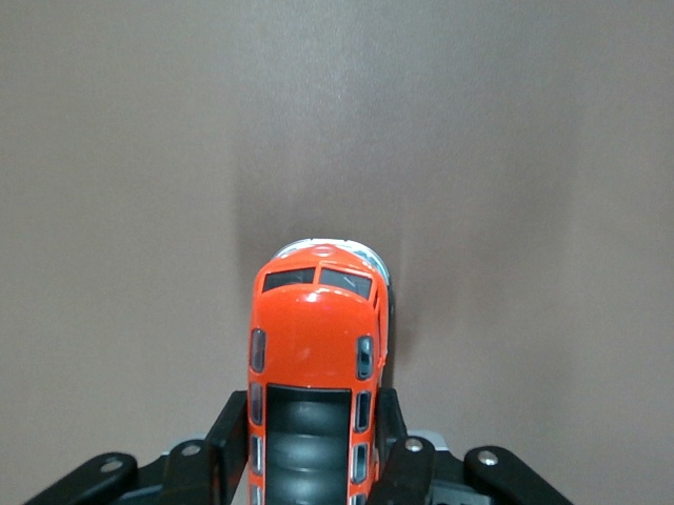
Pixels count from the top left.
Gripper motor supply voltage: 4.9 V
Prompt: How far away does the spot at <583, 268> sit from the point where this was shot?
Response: 16.2 cm, roughly.

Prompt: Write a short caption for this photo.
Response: Orange toy bus in a black gripper

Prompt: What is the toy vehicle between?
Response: The toy vehicle is between the two black gripper fingers.

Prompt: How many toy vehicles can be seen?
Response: One

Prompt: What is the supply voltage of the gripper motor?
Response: 4.9 V

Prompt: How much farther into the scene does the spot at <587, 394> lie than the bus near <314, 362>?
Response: Around 3.8 cm, I think.

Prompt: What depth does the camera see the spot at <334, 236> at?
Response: The camera is 17.0 cm from the spot at <334, 236>.

